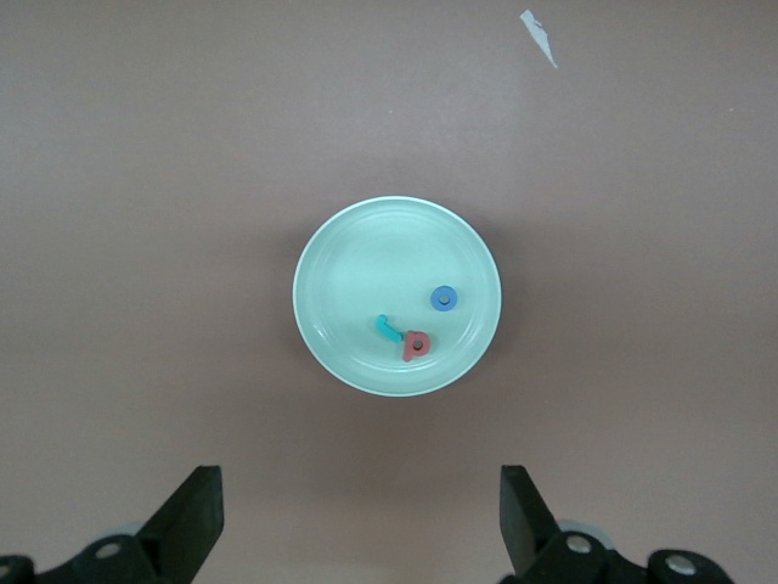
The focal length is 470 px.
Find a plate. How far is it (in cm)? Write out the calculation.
Position in the image: (373, 264)
Edges: (293, 296), (500, 296)
Span in pixels = 500 - 293 = 207 px
Real span ≈ 19.6 cm
Distance from the camera = focal length · real span / span in pixels = 470 · 19.6 / 207 = 44.5 cm
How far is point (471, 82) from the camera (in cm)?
41.8
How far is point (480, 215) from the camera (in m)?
0.449
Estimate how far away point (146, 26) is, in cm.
41.8
